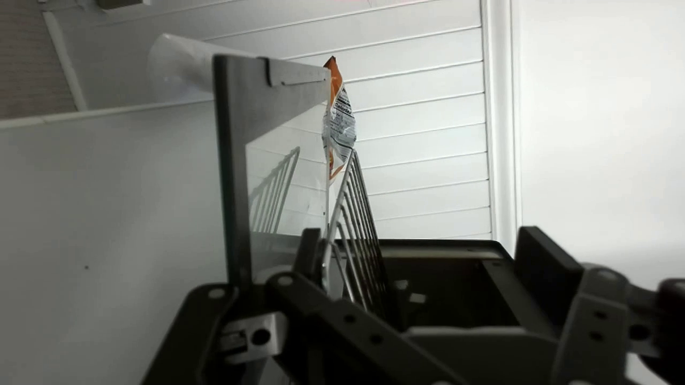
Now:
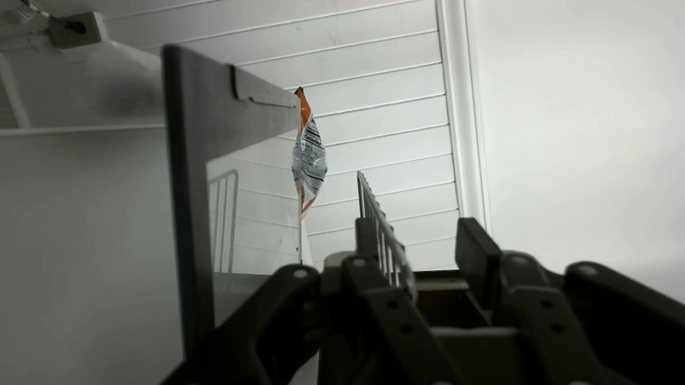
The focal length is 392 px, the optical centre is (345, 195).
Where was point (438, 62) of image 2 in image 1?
[477, 26]
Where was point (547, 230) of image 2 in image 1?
[579, 205]
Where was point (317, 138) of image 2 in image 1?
[347, 107]
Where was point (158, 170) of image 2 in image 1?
[201, 141]
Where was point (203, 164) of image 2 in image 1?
[243, 147]
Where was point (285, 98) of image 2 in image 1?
[315, 74]
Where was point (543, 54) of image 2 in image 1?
[592, 19]
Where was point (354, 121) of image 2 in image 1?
[386, 86]
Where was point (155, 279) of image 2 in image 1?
[200, 237]
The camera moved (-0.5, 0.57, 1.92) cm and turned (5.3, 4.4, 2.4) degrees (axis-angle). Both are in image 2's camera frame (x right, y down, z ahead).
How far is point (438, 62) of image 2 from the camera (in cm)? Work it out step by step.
Match in image 1: (477, 26)
Lens distortion: small
Corrected for the turn = (477, 26) rotated by (-5.3, -4.4, -2.4) degrees = (434, 66)
Shift in x = 434 - 438 = -4 px, too small to triangulate
Estimated depth ~ 104.2 cm
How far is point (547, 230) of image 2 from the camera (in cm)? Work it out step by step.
Match in image 1: (579, 205)
Lens distortion: small
Corrected for the turn = (579, 205) rotated by (-5.3, -4.4, -2.4) degrees = (542, 231)
Shift in x = 542 - 547 = -5 px, too small to triangulate
Estimated depth ~ 116.1 cm
